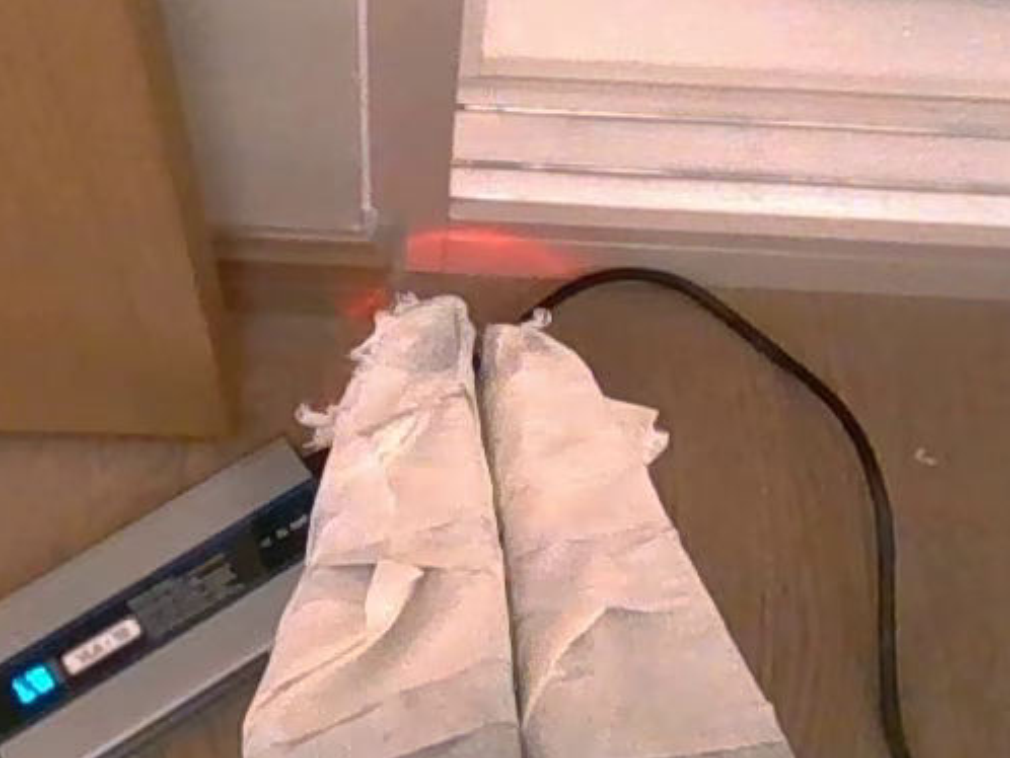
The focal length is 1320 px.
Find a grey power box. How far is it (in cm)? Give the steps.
Location: (132, 637)
Edge pixels: (104, 541), (206, 699)
Span in pixels = √((206 − 104)² + (699 − 541)²) = 188 px
Physical span ≈ 10.3 cm
Depth = focal length × physical span / span in pixels = 1320 × 10.3 / 188 = 72.3 cm
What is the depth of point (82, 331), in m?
0.674
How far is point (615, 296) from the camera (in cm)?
84.0
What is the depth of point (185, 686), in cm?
68.5
